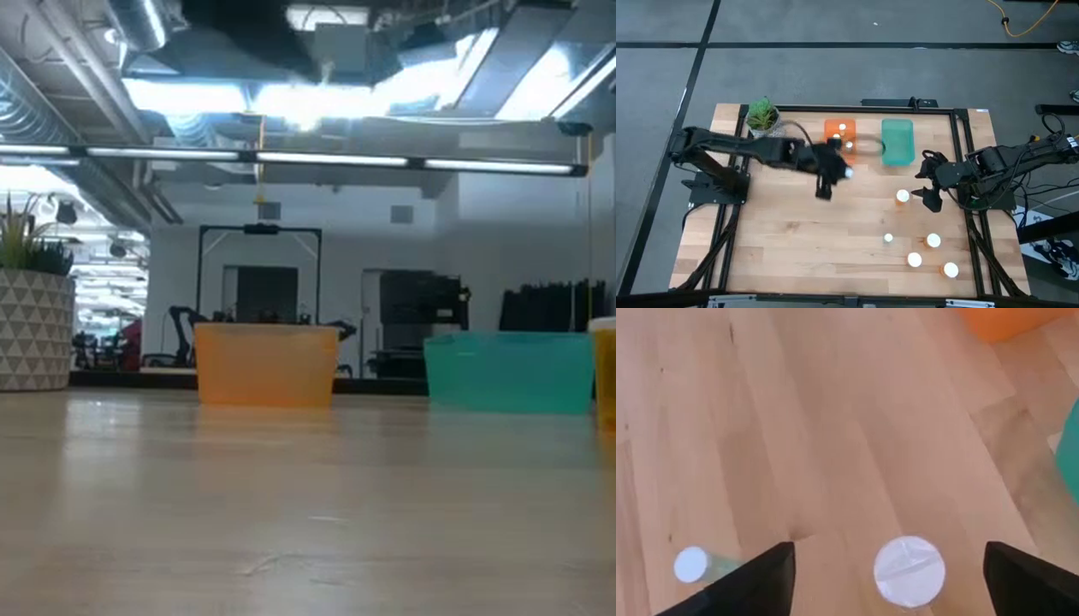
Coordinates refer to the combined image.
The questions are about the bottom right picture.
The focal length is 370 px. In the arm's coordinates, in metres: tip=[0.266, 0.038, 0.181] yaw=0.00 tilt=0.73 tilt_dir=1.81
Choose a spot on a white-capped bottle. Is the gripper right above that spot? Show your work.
White-capped bottle: at (909, 570)
Going straight down, the gripper lands at: (917, 594)
Offset right in the image ≈ -0.004 m
Offset up in the image ≈ 0.015 m
Image right, in the arm's axes = (cos(yaw), sin(yaw)) = (cos(0.00), sin(0.00)) = (1.000, 0.000)
Image up, in the arm's axes = (-sin(yaw), cos(yaw)) = (0.000, 1.000)
Move = offset right · image right + offset up · image up = -0.004 · (1.000, 0.000) + 0.015 · (0.000, 1.000) = (-0.004, 0.015) m
New position = tip + move = (0.266, 0.038) + (-0.004, 0.015) = (0.262, 0.053) m
Distance to move = √((-0.004)² + 0.015²) = 0.016 m
Lined up (within 0.02 m)? 0.016 < 0.02, so yes
